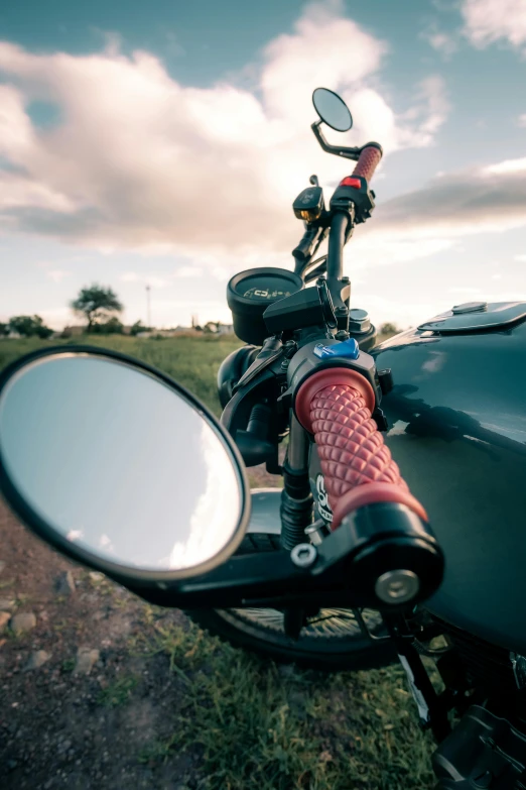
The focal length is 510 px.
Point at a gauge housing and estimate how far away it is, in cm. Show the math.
Pixel: (258, 299)
Edge pixels: (235, 332), (279, 268)
Span in pixels = sqrt((279 - 235)^2 + (332 - 268)^2) = 78 px
True span ≈ 8.4 cm
Distance from the camera = focal length * true span / span in pixels = 510 * 8.4 / 78 = 54.9 cm
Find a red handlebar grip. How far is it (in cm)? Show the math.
Pixel: (354, 453)
Edge pixels: (306, 382), (424, 521)
Span in pixels = sqrt((424 - 306)^2 + (521 - 382)^2) = 182 px
True span ≈ 10.2 cm
Distance from the camera = focal length * true span / span in pixels = 510 * 10.2 / 182 = 28.6 cm
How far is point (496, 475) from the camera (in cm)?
43.1
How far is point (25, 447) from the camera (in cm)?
27.9
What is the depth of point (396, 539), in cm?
23.7
